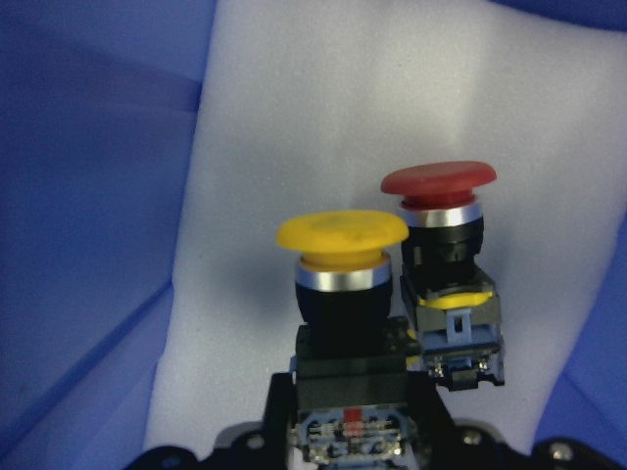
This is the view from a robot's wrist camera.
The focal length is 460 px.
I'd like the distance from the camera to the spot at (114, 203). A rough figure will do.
0.13 m.
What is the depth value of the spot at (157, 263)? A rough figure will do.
0.17 m.
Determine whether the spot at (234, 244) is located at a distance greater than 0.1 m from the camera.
Yes.
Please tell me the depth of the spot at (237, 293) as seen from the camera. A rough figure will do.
0.19 m.
